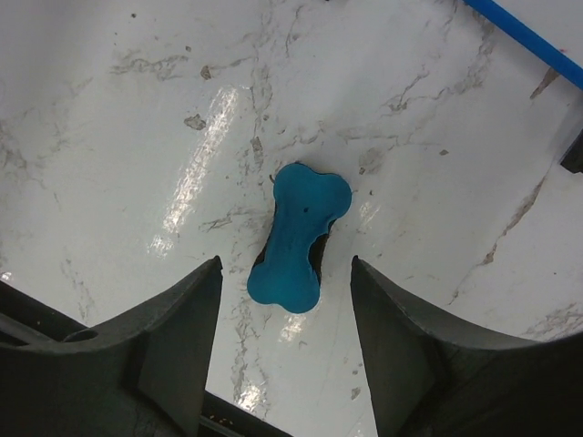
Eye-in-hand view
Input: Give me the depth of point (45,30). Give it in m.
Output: roughly 0.179 m
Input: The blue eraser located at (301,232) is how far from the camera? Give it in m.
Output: roughly 0.173 m
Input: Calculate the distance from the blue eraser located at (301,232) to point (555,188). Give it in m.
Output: roughly 0.135 m
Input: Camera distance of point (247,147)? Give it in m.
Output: roughly 0.187 m
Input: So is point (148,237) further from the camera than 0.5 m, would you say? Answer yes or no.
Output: no
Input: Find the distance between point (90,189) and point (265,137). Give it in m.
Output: roughly 0.102 m
